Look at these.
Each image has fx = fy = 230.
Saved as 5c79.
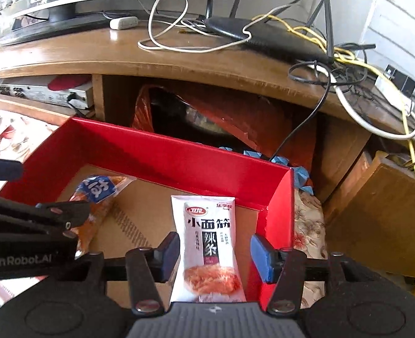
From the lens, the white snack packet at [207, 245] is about 213 mm away.
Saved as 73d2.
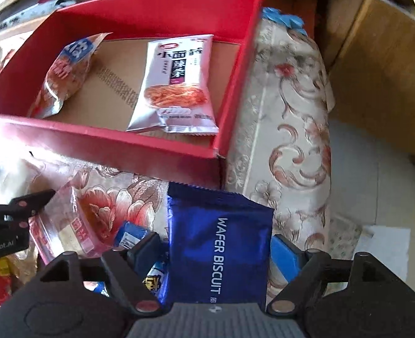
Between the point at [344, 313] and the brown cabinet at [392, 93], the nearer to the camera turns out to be the point at [344, 313].
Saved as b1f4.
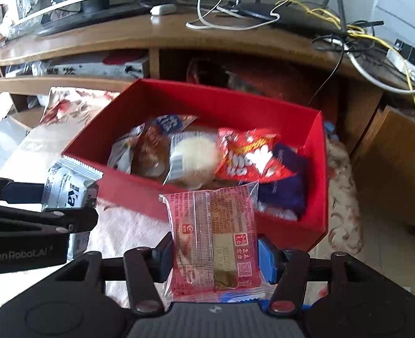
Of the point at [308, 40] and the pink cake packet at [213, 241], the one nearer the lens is the pink cake packet at [213, 241].
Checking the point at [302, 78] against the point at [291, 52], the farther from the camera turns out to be the point at [302, 78].
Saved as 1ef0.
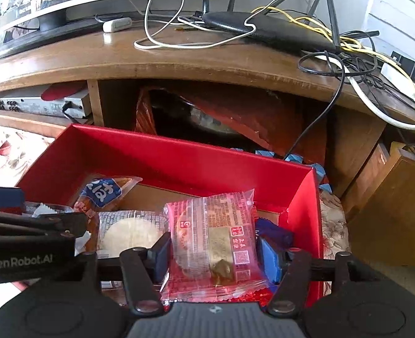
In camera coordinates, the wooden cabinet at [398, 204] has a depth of 239 mm.
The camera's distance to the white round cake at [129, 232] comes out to 175 mm.
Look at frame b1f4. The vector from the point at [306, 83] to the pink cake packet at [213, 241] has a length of 421 mm.
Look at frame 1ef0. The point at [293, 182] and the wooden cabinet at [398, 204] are 185 mm apart.
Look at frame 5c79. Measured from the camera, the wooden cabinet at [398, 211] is 252 mm away.
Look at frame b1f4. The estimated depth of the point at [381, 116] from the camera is 284 mm.
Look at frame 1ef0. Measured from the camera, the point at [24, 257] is 68 mm away.
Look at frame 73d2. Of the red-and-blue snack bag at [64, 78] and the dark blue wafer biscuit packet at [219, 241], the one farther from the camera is the red-and-blue snack bag.
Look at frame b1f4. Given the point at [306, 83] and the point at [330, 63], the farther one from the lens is the point at [306, 83].
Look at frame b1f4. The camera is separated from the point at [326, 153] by 227 mm.
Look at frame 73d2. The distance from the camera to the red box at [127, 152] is 135 mm.
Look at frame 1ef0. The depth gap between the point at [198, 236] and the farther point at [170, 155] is 104 mm.
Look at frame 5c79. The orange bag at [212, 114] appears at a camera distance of 346 mm.
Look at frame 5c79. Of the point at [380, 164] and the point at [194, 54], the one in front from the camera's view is the point at [380, 164].
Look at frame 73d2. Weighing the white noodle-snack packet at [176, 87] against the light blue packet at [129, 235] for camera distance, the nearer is the light blue packet.
